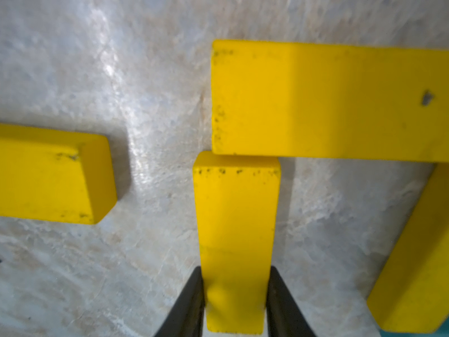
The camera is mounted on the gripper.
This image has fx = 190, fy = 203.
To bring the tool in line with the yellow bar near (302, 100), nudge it right.
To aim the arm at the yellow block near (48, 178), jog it 6.4 cm to the left and 5.7 cm up.
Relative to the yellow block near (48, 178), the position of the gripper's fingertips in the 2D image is lower.
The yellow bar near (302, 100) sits 5.5 cm from the camera.
